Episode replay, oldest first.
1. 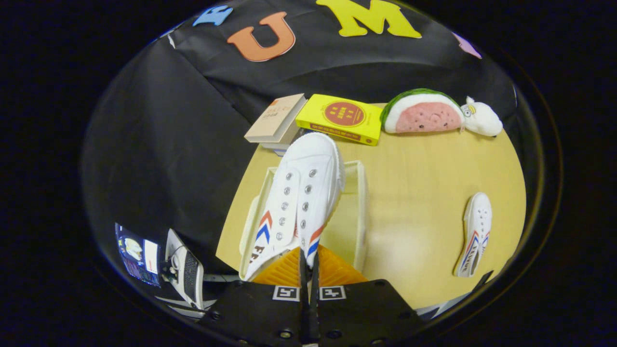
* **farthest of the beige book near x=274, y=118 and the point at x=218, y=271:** the point at x=218, y=271
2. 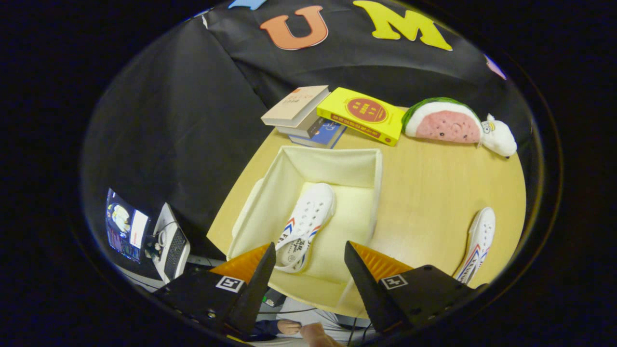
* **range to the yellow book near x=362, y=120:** 40.6 centimeters
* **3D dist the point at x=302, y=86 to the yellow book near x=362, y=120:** 51.2 centimeters
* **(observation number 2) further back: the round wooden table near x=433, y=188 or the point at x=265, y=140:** the point at x=265, y=140
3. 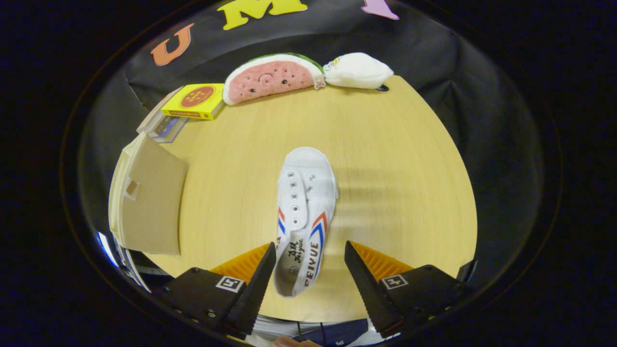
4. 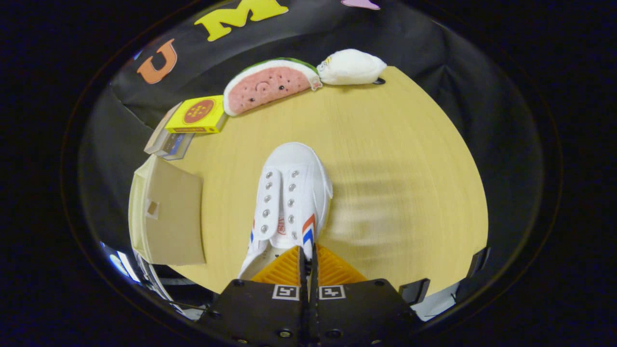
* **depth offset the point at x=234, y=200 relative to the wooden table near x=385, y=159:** 4.5 centimeters
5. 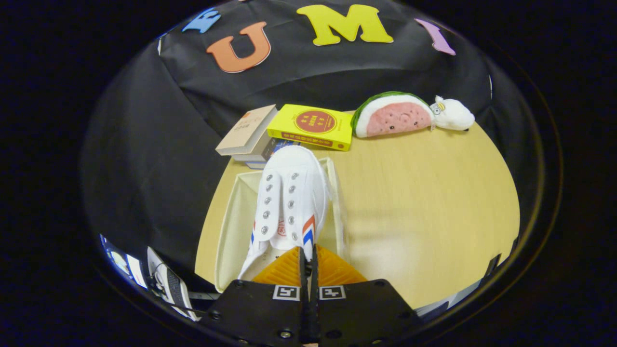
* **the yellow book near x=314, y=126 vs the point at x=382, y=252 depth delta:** 19.1 centimeters
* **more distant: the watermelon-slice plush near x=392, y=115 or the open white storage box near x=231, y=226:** the watermelon-slice plush
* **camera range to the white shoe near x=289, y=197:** 15.3 centimeters
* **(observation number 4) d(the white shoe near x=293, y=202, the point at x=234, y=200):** 21.3 centimeters
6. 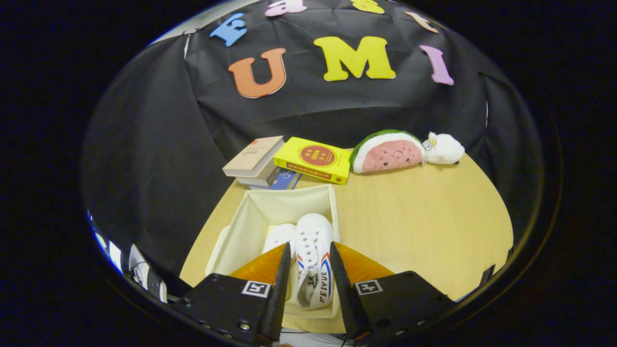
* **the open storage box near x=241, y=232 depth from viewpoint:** 27.3 centimeters
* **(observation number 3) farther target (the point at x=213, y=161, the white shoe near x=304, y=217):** the point at x=213, y=161
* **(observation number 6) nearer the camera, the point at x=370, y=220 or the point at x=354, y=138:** the point at x=370, y=220
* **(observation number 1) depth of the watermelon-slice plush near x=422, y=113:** 32.7 centimeters
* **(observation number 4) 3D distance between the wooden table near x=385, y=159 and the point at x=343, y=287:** 24.5 centimeters
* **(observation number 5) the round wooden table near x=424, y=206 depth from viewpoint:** 29.0 centimeters
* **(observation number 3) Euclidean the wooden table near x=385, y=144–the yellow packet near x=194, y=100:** 58.7 centimeters
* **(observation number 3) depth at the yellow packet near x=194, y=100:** 33.8 centimeters
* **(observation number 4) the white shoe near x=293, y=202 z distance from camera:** 15.0 centimeters
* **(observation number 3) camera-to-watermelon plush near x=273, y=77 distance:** 30.9 centimeters
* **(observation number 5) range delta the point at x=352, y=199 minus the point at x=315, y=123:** -9.9 centimeters
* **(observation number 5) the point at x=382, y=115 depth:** 39.1 centimeters
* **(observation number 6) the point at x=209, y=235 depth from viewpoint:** 40.4 centimeters
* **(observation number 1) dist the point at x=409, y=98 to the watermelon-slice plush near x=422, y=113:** 6.3 centimeters
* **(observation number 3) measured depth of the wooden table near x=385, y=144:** 26.8 centimeters
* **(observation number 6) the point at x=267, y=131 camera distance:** 81.2 centimeters
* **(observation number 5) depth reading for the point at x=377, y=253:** 26.6 centimeters
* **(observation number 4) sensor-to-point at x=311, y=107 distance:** 35.3 centimeters
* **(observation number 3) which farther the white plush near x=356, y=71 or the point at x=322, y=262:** the white plush near x=356, y=71
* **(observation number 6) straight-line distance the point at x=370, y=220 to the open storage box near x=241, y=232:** 31.4 centimeters
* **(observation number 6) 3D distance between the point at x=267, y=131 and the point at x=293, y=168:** 43.8 centimeters
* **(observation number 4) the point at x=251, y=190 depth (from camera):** 29.8 centimeters
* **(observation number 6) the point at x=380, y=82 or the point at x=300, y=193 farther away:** the point at x=380, y=82
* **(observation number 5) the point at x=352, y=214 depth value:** 34.1 centimeters
